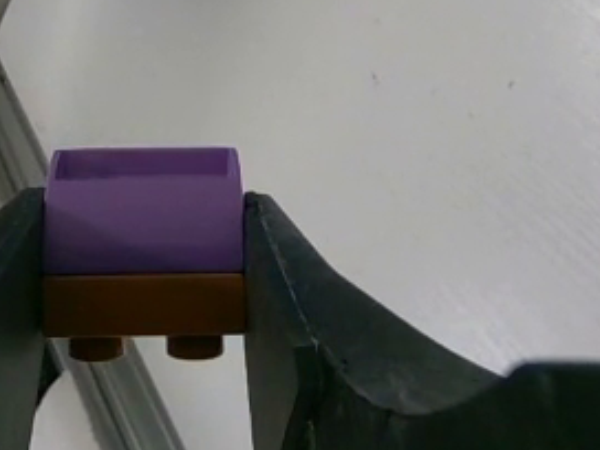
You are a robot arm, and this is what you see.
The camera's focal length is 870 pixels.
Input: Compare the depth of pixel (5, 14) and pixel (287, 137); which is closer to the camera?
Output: pixel (287, 137)
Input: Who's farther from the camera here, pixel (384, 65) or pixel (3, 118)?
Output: pixel (3, 118)
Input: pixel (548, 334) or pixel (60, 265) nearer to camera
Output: pixel (60, 265)
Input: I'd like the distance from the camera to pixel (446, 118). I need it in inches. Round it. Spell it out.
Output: sixteen inches
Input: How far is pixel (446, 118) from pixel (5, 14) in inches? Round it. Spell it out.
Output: twenty-one inches
